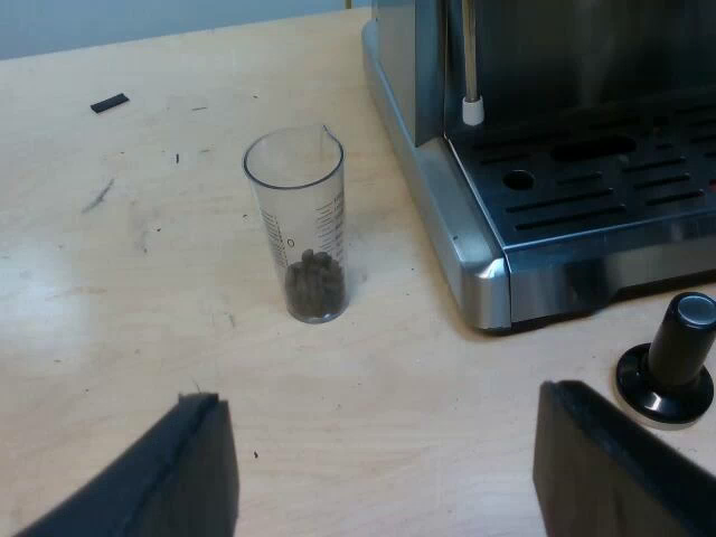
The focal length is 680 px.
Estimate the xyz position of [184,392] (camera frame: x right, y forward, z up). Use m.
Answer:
(-0.105, 0.390, -0.061)

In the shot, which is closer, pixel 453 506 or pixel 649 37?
pixel 453 506

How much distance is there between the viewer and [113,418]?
1.247ft

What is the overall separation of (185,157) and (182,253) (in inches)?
4.30

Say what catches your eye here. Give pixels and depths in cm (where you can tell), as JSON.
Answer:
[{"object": "clear plastic measuring glass", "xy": [300, 224]}, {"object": "steel espresso machine", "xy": [476, 252], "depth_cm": 37.8}, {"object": "black-knobbed metal tamper", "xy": [675, 360], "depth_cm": 33.6}, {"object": "pale wooden desk", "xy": [101, 336], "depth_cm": 42.1}]

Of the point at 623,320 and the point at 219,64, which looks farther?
the point at 219,64

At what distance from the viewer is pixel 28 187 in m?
0.52

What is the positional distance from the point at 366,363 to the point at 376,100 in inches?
9.62

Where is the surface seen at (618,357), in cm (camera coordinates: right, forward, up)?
(14.3, 39.0, -4.1)

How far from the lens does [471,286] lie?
1.237 feet

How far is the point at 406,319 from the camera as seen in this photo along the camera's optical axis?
1.367 ft

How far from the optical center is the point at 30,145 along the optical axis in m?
0.56

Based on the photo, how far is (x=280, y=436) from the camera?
1.205 feet

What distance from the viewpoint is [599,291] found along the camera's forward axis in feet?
1.28

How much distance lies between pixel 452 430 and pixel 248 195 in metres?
0.24

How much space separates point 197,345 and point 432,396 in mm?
146

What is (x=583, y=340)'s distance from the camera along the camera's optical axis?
399 millimetres
